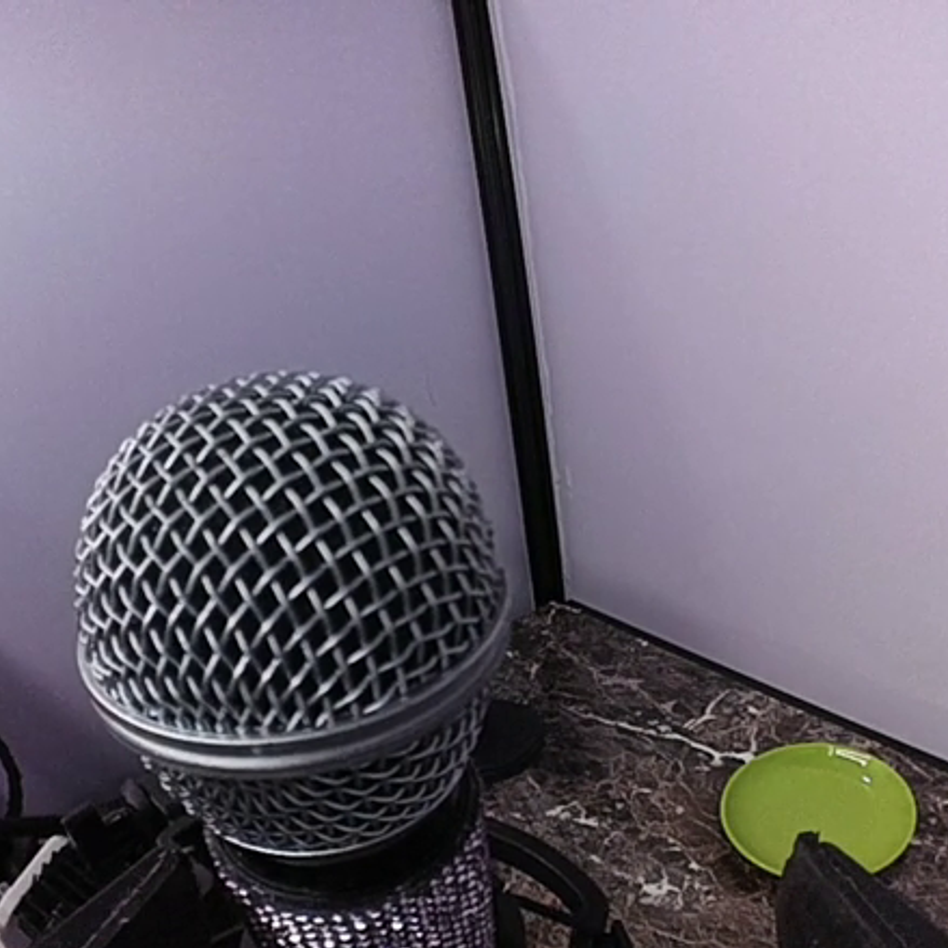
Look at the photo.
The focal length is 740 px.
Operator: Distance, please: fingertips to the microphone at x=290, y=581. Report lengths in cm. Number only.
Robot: 5.5
